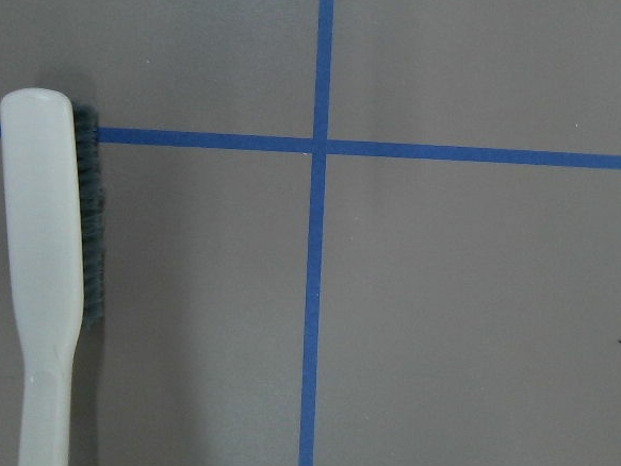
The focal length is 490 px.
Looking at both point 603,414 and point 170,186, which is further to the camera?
point 603,414

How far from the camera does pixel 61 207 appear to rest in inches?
11.03

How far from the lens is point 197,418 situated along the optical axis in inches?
13.31

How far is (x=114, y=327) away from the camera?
330mm

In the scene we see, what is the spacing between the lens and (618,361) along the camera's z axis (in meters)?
0.37

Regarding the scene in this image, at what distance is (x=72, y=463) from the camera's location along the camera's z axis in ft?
1.09

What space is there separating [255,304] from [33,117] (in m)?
0.17

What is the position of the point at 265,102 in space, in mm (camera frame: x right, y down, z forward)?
(-30, -88, 333)

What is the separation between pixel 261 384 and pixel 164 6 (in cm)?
26.2

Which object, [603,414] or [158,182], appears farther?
[603,414]

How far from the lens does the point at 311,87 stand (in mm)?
336

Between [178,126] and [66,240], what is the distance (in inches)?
4.05

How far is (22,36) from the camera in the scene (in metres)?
0.32

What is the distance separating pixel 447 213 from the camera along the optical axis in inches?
13.74

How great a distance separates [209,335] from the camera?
33.6 cm

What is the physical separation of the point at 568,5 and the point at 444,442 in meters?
0.33

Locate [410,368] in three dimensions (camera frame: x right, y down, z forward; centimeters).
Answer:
(7.1, 9.7, 35.1)

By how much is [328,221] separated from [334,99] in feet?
0.28

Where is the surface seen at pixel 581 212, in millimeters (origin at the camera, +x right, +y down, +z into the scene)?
(197, -15, 359)

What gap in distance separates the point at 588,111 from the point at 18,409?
446 millimetres

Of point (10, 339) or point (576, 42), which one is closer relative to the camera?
point (10, 339)
